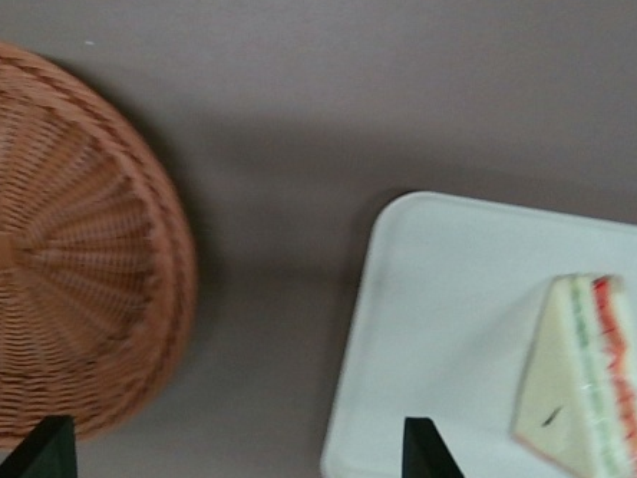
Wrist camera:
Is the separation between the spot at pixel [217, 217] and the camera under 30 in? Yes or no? yes
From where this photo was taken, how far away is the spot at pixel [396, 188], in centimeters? 39.7 cm
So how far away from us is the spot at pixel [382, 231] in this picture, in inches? 15.9 in
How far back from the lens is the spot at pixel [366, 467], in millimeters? 473 mm
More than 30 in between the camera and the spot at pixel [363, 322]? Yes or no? no
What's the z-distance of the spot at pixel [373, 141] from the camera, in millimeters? 386 mm
